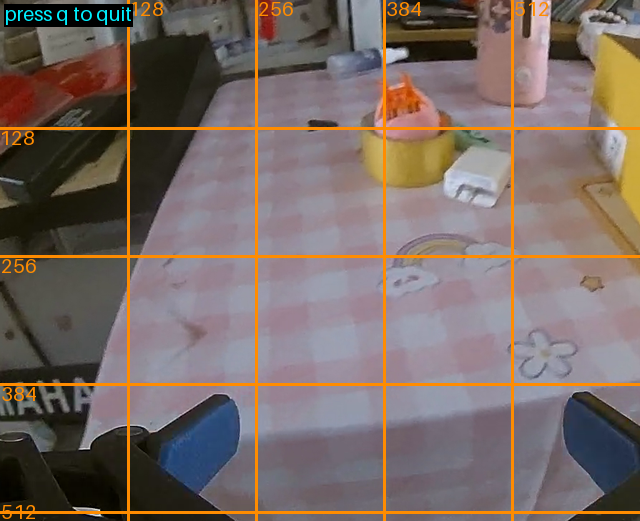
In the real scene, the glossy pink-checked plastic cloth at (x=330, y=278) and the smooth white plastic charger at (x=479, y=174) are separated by 147 mm, point to point.
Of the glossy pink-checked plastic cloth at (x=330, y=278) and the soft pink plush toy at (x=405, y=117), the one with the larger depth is the soft pink plush toy.
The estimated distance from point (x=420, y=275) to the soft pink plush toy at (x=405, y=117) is 142 mm.
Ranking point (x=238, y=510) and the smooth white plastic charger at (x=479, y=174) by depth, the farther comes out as the smooth white plastic charger at (x=479, y=174).
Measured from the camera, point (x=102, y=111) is 544 mm away.
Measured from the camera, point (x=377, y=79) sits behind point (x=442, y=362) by 383 mm.
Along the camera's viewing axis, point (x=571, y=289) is 322 mm out.
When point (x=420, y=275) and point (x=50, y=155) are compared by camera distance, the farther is point (x=50, y=155).
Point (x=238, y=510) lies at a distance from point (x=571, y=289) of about 254 mm.
